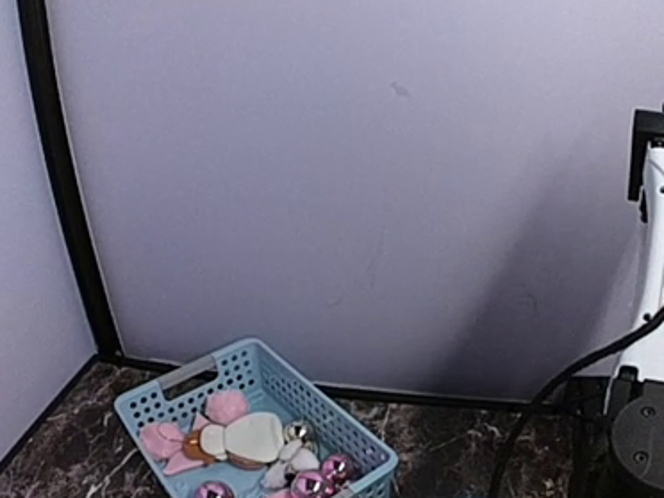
From where the picture was taken, the point at x=159, y=275 is about 0.905 meters away.
The point at x=318, y=193 and the point at x=382, y=16 sit about 0.235 meters from each other.
The distance from the camera to the point at x=318, y=193 is 0.766 meters.
Comparing the point at x=382, y=16 and the point at x=322, y=195, the smaller distance from the camera belongs to the point at x=382, y=16.
Relative to the camera, the point at x=598, y=29 sits at a depth of 0.581 meters.
